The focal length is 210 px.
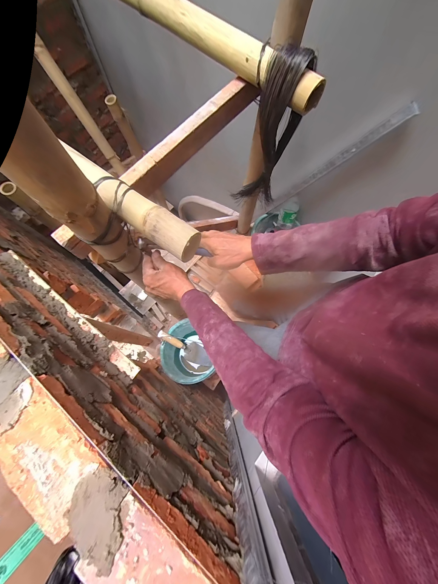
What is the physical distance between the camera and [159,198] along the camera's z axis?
161.1 cm

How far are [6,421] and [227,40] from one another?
0.795 m

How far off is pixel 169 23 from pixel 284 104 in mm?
344

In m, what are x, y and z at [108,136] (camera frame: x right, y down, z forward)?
(-0.722, -1.010, 1.388)

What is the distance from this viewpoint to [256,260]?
0.407m

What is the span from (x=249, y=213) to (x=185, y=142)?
1.897 ft

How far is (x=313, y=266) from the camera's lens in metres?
0.401

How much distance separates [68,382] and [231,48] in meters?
0.739

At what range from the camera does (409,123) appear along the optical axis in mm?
552

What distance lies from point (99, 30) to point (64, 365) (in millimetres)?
1369

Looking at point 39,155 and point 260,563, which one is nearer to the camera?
point 39,155

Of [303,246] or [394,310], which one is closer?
[394,310]

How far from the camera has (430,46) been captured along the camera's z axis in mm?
412

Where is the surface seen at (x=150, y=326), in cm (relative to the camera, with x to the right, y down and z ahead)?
(-54.2, 27.2, 169.5)

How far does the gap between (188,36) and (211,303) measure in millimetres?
622

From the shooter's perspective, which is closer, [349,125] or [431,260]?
[431,260]

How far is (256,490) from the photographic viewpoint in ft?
1.382

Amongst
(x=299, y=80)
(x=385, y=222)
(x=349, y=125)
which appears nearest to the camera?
(x=385, y=222)

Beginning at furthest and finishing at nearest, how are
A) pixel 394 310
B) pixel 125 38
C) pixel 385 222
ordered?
1. pixel 125 38
2. pixel 385 222
3. pixel 394 310

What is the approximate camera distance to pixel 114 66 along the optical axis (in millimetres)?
1033

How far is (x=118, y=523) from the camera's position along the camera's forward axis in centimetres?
26.1

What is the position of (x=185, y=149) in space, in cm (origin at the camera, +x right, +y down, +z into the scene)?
(-7.6, -31.8, 47.6)

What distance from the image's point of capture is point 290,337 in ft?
1.525
